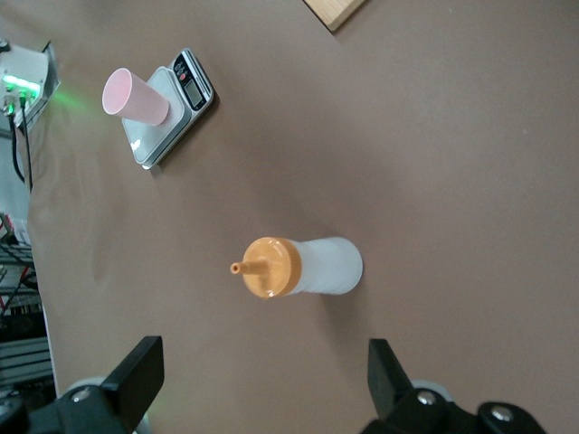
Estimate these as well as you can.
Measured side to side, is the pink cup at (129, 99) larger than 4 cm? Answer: yes
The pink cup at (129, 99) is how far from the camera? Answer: approx. 538 mm
